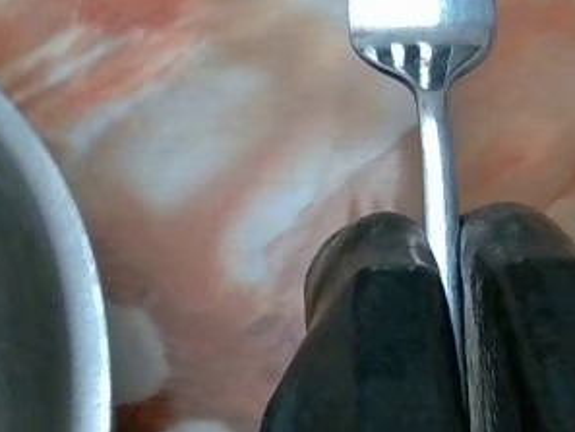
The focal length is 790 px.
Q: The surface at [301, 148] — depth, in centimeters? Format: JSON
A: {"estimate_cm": 15.7}
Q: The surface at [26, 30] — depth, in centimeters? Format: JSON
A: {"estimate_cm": 18.4}
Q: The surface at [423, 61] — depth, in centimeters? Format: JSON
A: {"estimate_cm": 13.1}
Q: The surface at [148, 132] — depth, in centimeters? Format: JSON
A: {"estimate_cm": 16.2}
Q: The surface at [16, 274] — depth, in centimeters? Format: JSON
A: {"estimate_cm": 12.1}
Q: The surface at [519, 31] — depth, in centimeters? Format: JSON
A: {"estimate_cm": 17.2}
